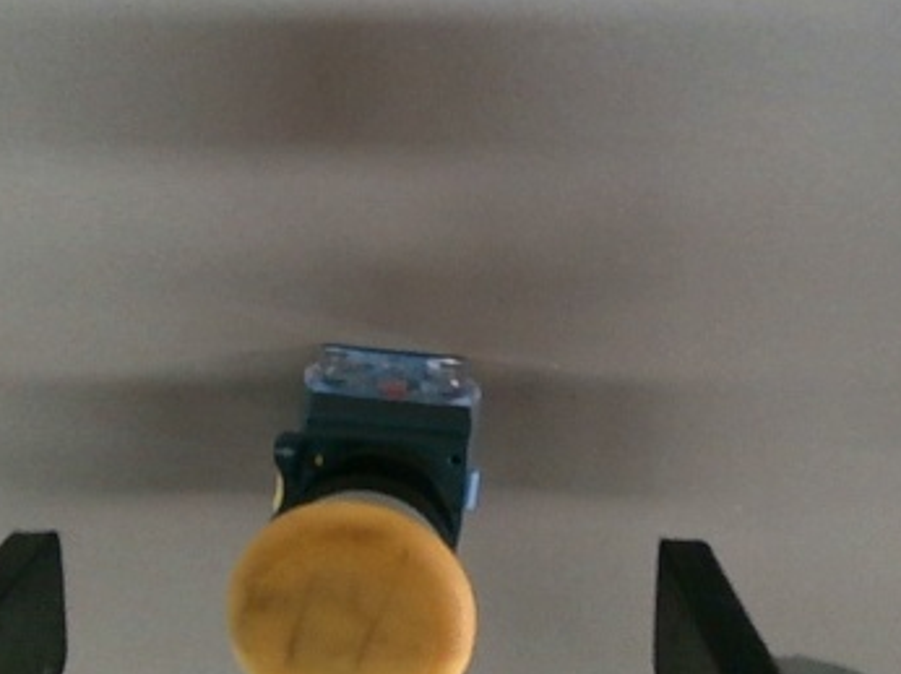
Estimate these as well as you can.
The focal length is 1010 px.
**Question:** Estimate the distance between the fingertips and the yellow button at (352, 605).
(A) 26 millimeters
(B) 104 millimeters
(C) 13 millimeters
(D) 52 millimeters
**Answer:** (C)

